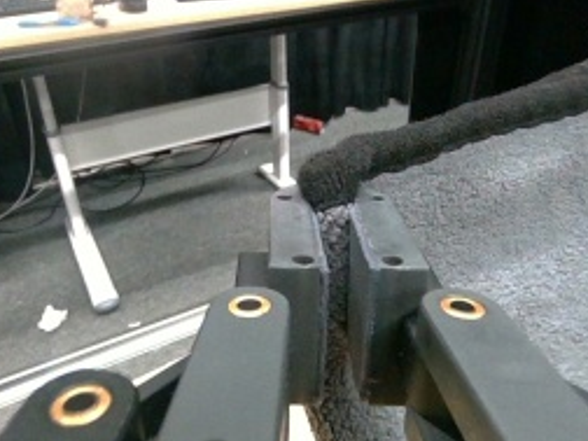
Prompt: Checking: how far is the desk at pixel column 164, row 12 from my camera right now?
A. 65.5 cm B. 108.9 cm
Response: B

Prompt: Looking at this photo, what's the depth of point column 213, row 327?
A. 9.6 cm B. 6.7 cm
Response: B

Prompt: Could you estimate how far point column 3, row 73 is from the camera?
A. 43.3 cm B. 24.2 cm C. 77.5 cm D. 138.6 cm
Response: C

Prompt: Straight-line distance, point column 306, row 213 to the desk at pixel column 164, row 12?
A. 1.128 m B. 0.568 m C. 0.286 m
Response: A

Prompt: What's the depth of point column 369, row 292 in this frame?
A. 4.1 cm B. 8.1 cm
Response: B

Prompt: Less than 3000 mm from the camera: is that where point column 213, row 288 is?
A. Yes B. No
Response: A

